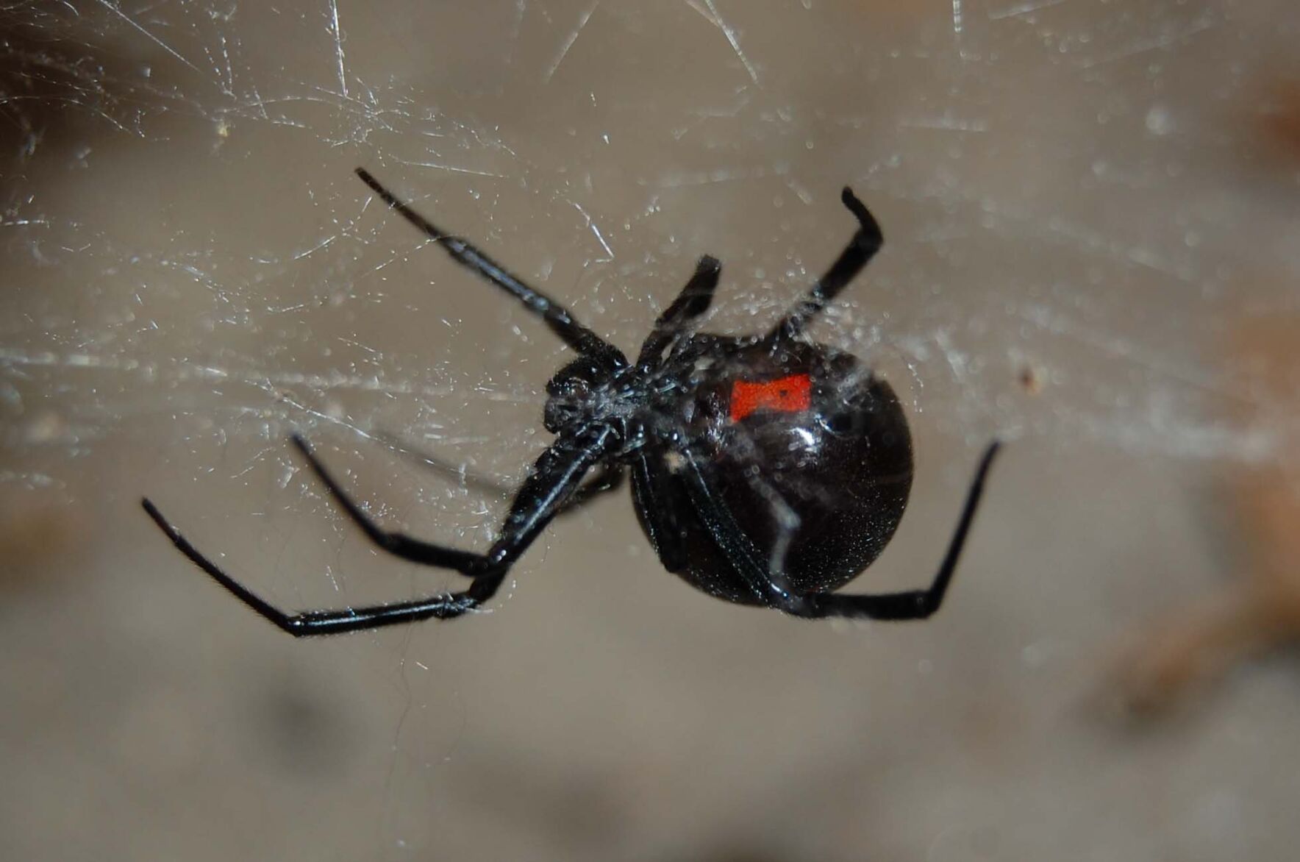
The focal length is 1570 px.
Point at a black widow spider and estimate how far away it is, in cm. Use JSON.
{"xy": [695, 460], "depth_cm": 5.1}
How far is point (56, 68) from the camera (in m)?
0.049
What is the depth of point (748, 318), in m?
0.056
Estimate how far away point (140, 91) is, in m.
0.050
